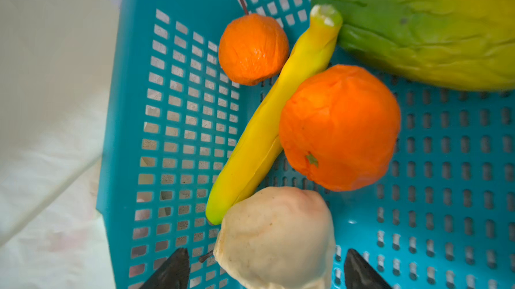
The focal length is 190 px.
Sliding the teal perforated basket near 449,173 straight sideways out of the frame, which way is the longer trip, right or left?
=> Left.
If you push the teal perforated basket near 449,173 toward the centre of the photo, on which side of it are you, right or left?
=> Right.
